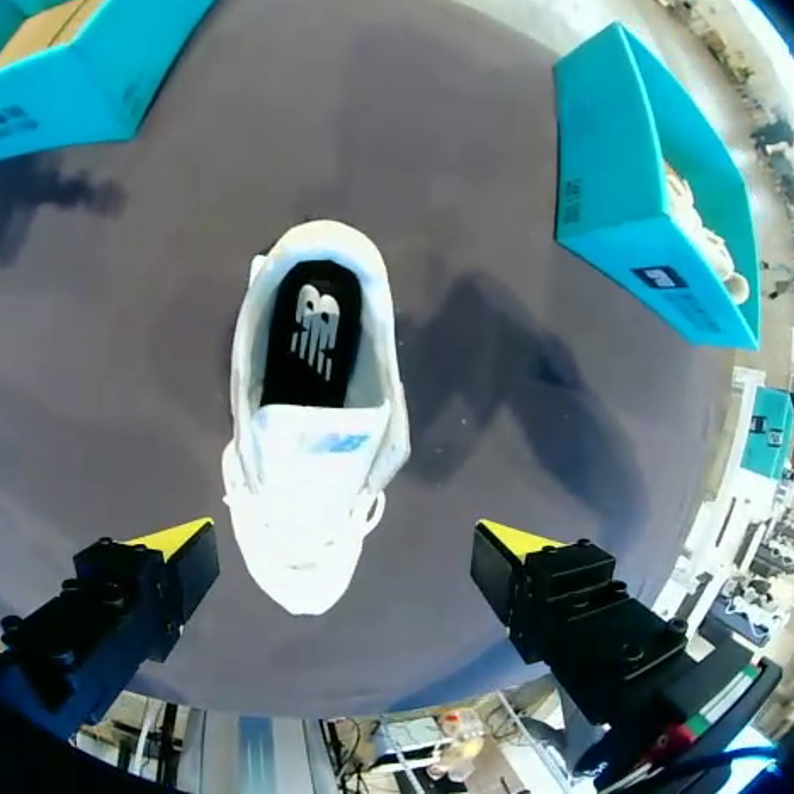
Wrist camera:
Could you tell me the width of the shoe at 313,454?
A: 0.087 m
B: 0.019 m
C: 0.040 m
A

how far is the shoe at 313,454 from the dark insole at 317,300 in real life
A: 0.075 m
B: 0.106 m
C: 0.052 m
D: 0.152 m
B

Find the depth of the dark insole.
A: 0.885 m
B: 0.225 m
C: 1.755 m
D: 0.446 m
B

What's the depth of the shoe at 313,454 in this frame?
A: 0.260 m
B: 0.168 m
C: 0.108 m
B

